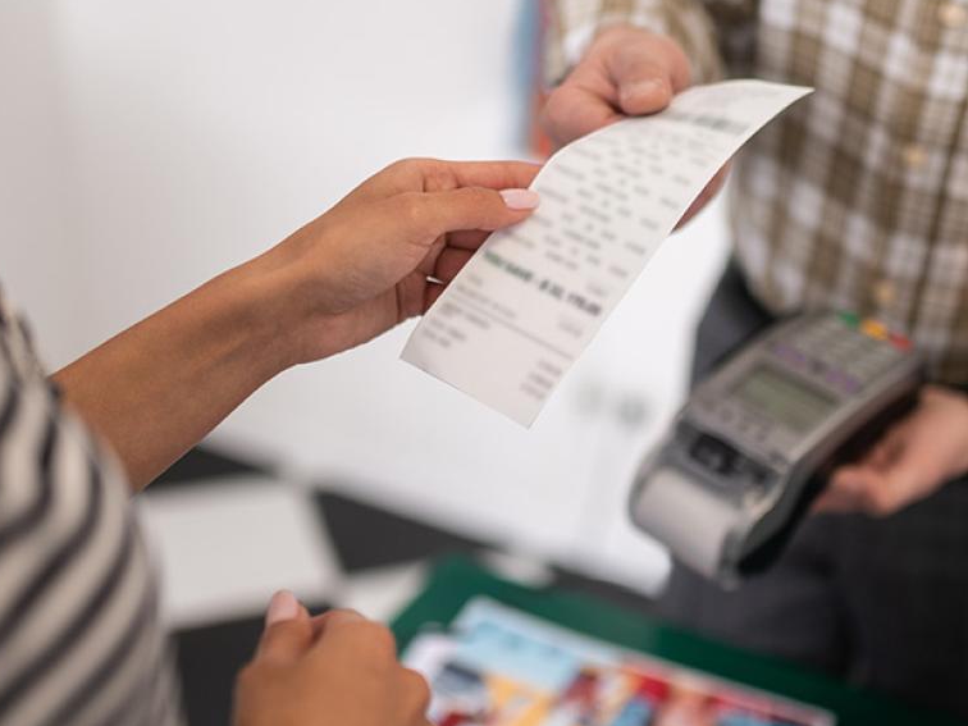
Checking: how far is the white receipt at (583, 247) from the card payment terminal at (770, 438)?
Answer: 0.23 meters.
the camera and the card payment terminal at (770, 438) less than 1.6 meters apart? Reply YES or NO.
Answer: YES.
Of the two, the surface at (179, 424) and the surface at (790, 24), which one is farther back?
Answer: The surface at (790, 24).
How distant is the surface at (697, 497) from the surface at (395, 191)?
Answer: 0.28 meters.
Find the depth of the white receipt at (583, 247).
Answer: 1.11 meters.
